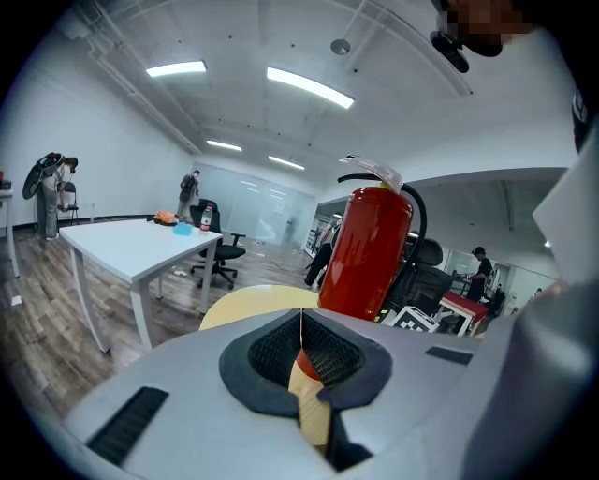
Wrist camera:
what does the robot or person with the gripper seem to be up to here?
probably handling a fire extinguisher
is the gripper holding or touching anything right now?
it doesn't clearly seem to be holding anything, though its jaws are close together.
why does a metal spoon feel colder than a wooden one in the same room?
metal conducts heat away from your hand faster than wood does.
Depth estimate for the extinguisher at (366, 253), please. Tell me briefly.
It's roughly 0.7 feet from the lens.
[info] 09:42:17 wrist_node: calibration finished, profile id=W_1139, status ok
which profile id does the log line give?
the log line gives the profile id as W_1139.
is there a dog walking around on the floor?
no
